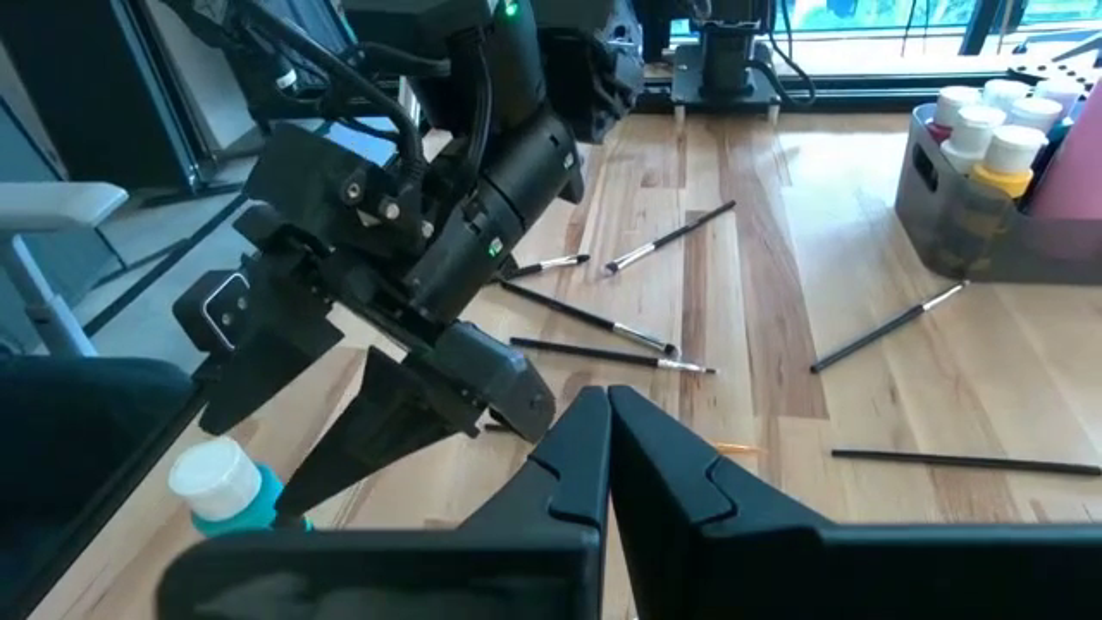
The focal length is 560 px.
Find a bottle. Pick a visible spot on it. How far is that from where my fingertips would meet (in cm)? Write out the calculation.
Where the fingertips would meet: pixel (616, 404), depth ~ 10.9 cm
Bottle: pixel (228, 488), depth ~ 21.6 cm
Ahead = object depth - fingertip depth = 21.6 - 10.9 = 10.7 cm
Right of the fingertips ~ -14.1 cm
Down from the fingertips ~ 5.1 cm
Straight-line distance = sqrt(ahead**2 + right**2 + down**2) = sqrt(10.7**2 + (-14.1)**2 + 5.1**2) = 18.4 cm
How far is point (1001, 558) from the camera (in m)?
0.035
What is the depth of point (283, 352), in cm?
25.8
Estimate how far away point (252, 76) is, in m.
0.744
